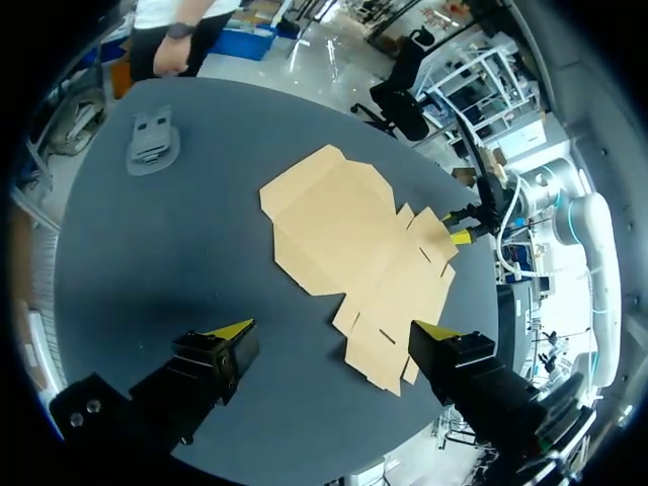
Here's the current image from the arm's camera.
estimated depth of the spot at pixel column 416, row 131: 1398 mm.
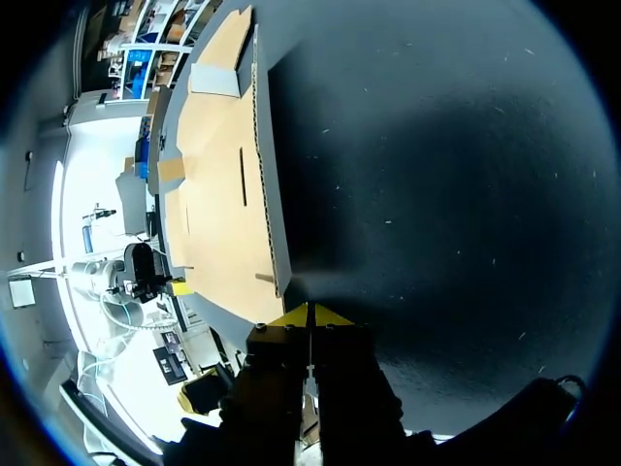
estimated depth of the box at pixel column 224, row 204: 158 mm.
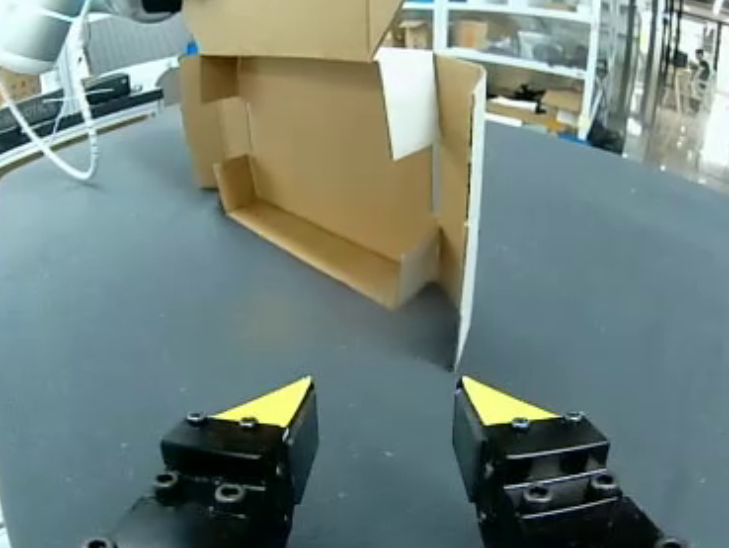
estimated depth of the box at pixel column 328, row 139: 265 mm.
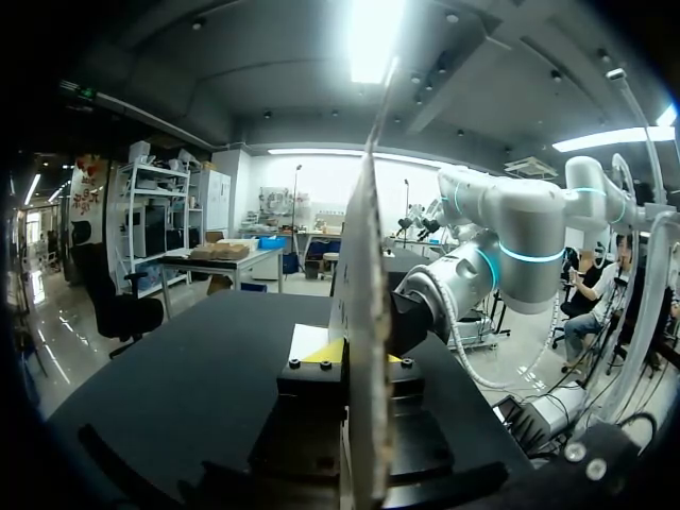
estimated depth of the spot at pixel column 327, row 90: 3028 mm.
